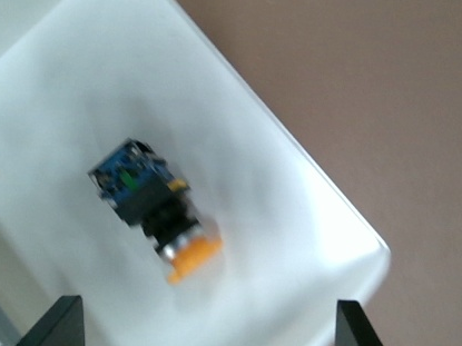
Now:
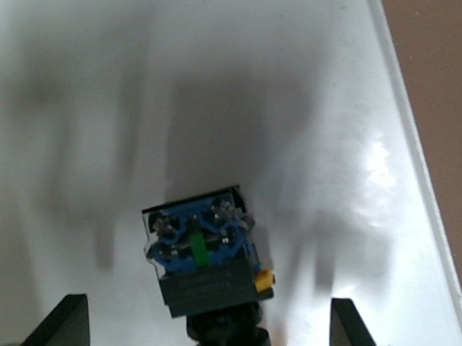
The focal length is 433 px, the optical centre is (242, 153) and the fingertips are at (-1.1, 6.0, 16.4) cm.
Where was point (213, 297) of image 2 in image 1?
[147, 203]
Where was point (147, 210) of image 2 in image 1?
[91, 173]
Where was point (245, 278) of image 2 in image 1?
[161, 185]
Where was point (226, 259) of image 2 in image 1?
[146, 178]
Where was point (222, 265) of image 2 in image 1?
[145, 183]
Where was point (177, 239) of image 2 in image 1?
[114, 181]
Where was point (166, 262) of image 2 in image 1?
[114, 197]
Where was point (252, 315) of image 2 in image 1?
[175, 204]
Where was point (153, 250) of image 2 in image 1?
[104, 194]
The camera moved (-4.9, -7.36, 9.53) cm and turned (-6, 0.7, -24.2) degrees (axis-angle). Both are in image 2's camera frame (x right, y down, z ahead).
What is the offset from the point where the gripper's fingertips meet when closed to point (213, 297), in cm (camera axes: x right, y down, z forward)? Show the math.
Match in image 1: (147, 203)
Lens distortion: small
Without the rotation = (147, 203) rotated by (6, -0.7, 24.2) degrees = (139, 114)
Disparity in y = 114 - 297 = -183 px
Pixels from centre = 114 - 153 = -39 px
Depth = (focal length * move down - pixels from centre * move ahead) / disparity = (433 * (-7.36) - (-39) * 9.53) / (-183) = (-3186.88 - (-371.67)) / (-183) = -2815.21 / (-183) = 15.4 cm
Right of the camera = (x - centre x) * depth / focal length = (213 - 242) * 15.4 / 433 = -1.0 cm
Down from the camera = (y - centre y) * depth / focal length = (297 - 153) * 15.4 / 433 = 5.1 cm
From the fingertips = (right, down, depth) - fingertips = (-1.0, 5.1, 15.4) - (-1.1, 6.0, 16.4) = (0.1, -0.9, -1.0) cm
Would the fingertips close on that exact spot? yes
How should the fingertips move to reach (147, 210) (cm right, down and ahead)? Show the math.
Match in image 1: (91, 173)
Lens distortion: small
Without the rotation = (91, 173) rotated by (6, -0.7, 24.2) degrees = (99, 63)
Disparity in y = 63 - 210 = -147 px
Pixels from centre = 63 - 153 = -90 px
Depth = (focal length * move down - pixels from centre * move ahead) / disparity = (433 * (-7.36) - (-90) * 9.53) / (-147) = (-3186.88 - (-857.7)) / (-147) = -2329.18 / (-147) = 15.8 cm
Right of the camera = (x - centre x) * depth / focal length = (147 - 242) * 15.8 / 433 = -3.5 cm
Down from the camera = (y - centre y) * depth / focal length = (210 - 153) * 15.8 / 433 = 2.1 cm
From the fingertips = (right, down, depth) - fingertips = (-3.5, 2.1, 15.8) - (-1.1, 6.0, 16.4) = (-2.4, -3.9, -0.6) cm
Would the fingertips close on that exact spot? no
